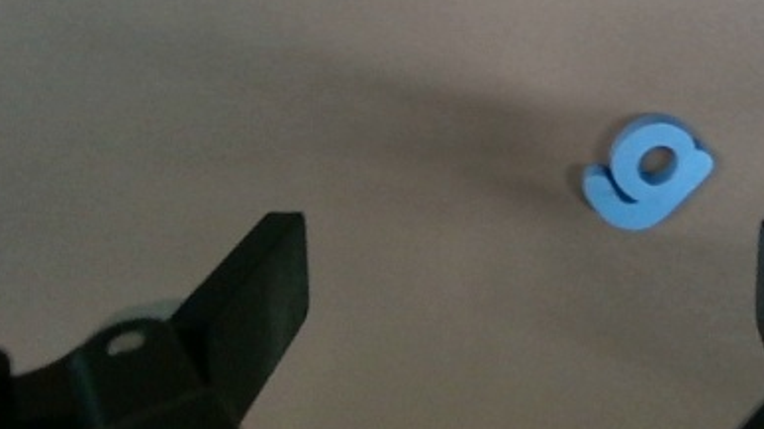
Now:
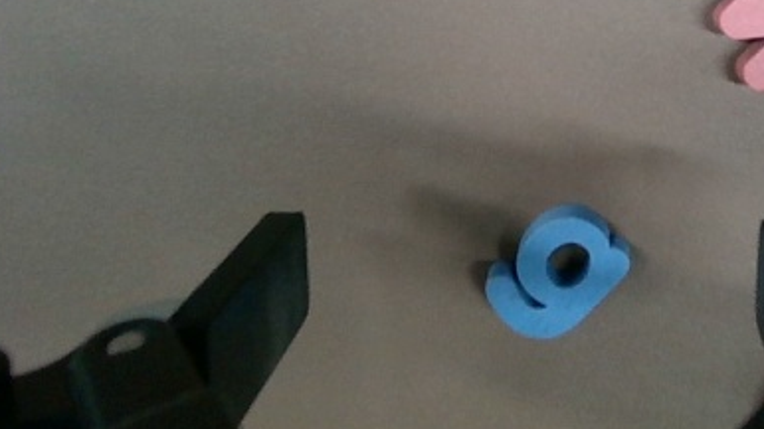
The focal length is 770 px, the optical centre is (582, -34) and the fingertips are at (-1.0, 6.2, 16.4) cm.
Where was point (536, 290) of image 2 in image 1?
[629, 187]
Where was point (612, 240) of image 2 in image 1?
[697, 143]
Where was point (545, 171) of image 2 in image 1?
[633, 84]
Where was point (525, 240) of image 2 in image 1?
[618, 144]
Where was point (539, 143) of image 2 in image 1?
[630, 59]
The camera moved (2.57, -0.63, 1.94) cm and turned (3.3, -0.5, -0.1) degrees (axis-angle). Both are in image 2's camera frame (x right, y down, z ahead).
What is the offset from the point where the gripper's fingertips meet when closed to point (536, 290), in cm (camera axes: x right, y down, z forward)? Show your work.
In image 1: (629, 187)
Lens distortion: small
Without the rotation = (629, 187) rotated by (-3.3, 0.5, 0.1) degrees = (636, 236)
Disparity in x = 636 - 536 = 100 px
Pixels from centre = 636 - 582 = 54 px
Depth = (focal length · move right - pixels from centre · move ahead) / disparity = (770 · 2.57 - 54 · 1.94) / 100 = (1978.9 - 104.76) / 100 = 1874.14 / 100 = 18.7 cm
Right of the camera = (x - centre x) · depth / focal length = (536 - 582) · 18.7 / 770 = -1.1 cm
Down from the camera = (y - centre y) · depth / focal length = (290 - (-34)) · 18.7 / 770 = 7.9 cm
Offset = (right, down, depth) - fingertips = (-1.1, 7.9, 18.7) - (-1.0, 6.2, 16.4) = (-0.1, 1.7, 2.3) cm
Between the fingers? no
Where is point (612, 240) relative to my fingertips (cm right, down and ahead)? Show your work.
In image 1: (697, 143)
Lens distortion: small
Without the rotation = (697, 143) rotated by (-3.3, 0.5, 0.1) degrees = (705, 191)
Disparity in x = 705 - 612 = 93 px
Pixels from centre = 705 - 582 = 123 px
Depth = (focal length · move right - pixels from centre · move ahead) / disparity = (770 · 2.57 - 123 · 1.94) / 93 = (1978.9 - 238.62) / 93 = 1740.28 / 93 = 18.7 cm
Right of the camera = (x - centre x) · depth / focal length = (612 - 582) · 18.7 / 770 = 0.7 cm
Down from the camera = (y - centre y) · depth / focal length = (240 - (-34)) · 18.7 / 770 = 6.7 cm
Offset = (right, down, depth) - fingertips = (0.7, 6.7, 18.7) - (-1.0, 6.2, 16.4) = (1.7, 0.5, 2.3) cm
Between the fingers? no
